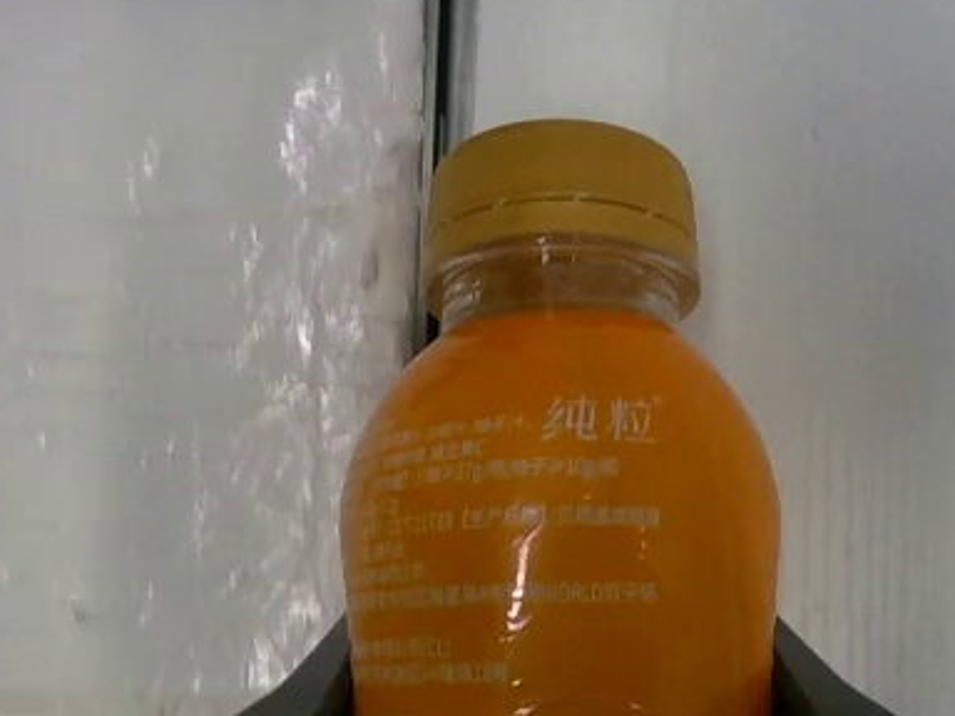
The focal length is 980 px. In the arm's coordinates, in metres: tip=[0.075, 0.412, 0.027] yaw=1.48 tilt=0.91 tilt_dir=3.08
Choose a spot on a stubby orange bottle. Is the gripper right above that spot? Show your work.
Stubby orange bottle: pixel (563, 605)
Going straight down, the gripper lands at: (572, 613)
Offset right in the image ≈ 0.002 m
Offset up in the image ≈ 0.005 m
Image right, in the arm's axes = (cos(yaw), sin(yaw)) = (cos(1.48), sin(1.48)) = (0.091, 0.996)
Image up, in the arm's axes = (-sin(yaw), cos(yaw)) = (-0.996, 0.091)
Move = offset right × image right + offset up × image up = 0.002 × (0.091, 0.996) + 0.005 × (-0.996, 0.091) = (-0.005, 0.002) m
Target = tip + move = (0.075, 0.412) + (-0.005, 0.002) = (0.070, 0.414) m
Length of the move = √((-0.005)² + 0.002²) = 0.005 m
Lined up (within 0.02 m)? 0.005 < 0.02, so yes
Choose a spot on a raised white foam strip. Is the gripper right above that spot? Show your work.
Raised white foam strip: pixel (93, 359)
Going straight down, the gripper lands at: (572, 613)
Offset right in the image ≈ -0.084 m
Offset up in the image ≈ 0.042 m
Image right, in the arm's axes = (cos(yaw), sin(yaw)) = (cos(1.48), sin(1.48)) = (0.091, 0.996)
Image up, in the arm's axes = (-sin(yaw), cos(yaw)) = (-0.996, 0.091)
Move = offset right × image right + offset up × image up = -0.084 × (0.091, 0.996) + 0.042 × (-0.996, 0.091) = (-0.049, -0.080) m
Target = tip + move = (0.075, 0.412) + (-0.049, -0.080) = (0.026, 0.332) m
Length of the move = √((-0.049)² + (-0.080)²) = 0.094 m
Lined up (within 0.02 m)? 0.094 ≥ 0.02, so no
